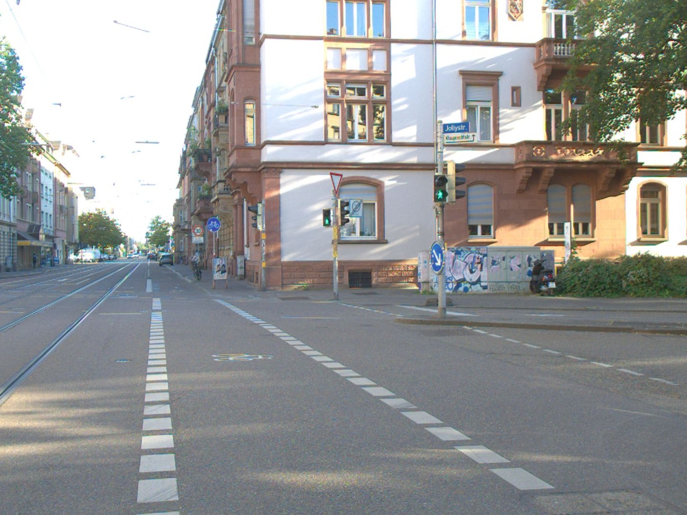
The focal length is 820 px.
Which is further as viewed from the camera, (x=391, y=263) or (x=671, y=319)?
(x=391, y=263)

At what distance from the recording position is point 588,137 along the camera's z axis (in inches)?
1187

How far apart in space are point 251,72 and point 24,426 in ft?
91.8

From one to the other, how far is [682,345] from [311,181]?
20.8 m

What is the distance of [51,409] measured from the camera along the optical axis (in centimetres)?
789

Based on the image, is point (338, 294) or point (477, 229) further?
point (477, 229)

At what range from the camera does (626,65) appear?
2771 centimetres

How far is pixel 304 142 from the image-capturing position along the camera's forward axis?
1280 inches

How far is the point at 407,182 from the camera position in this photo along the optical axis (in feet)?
110

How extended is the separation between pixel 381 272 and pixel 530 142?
7883 millimetres

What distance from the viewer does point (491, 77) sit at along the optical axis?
3424 centimetres

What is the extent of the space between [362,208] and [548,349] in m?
16.0

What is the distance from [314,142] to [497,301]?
10.6m

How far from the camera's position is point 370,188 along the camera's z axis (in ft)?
110

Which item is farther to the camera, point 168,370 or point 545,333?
point 545,333

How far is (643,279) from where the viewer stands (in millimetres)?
27251

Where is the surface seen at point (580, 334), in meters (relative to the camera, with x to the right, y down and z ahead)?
(4.28, 1.32, 14.99)

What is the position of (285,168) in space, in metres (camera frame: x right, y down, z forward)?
(-2.32, -3.40, 32.35)

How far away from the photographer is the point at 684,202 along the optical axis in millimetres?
36519

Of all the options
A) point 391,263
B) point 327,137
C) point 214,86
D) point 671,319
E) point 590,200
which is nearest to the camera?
point 671,319

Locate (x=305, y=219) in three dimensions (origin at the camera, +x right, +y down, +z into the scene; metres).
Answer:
(-1.53, -1.46, 32.62)

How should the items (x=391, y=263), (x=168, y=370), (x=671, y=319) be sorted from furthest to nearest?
(x=391, y=263)
(x=671, y=319)
(x=168, y=370)

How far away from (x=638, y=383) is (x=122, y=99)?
60.8ft
